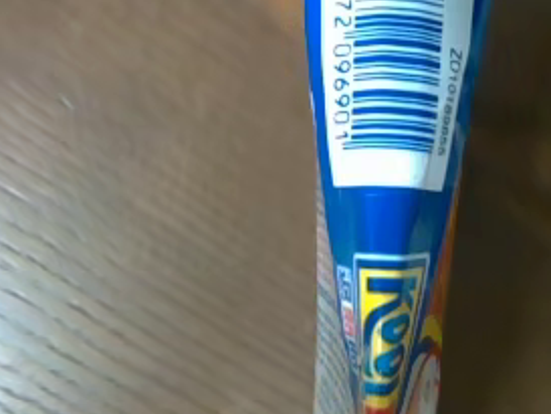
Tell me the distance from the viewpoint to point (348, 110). 87 mm
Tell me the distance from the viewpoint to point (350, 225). 86 mm
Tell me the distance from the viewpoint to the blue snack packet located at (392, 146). 85 mm
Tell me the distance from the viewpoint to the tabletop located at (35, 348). 180 mm
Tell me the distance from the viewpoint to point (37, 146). 178 mm
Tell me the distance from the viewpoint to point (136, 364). 183 mm
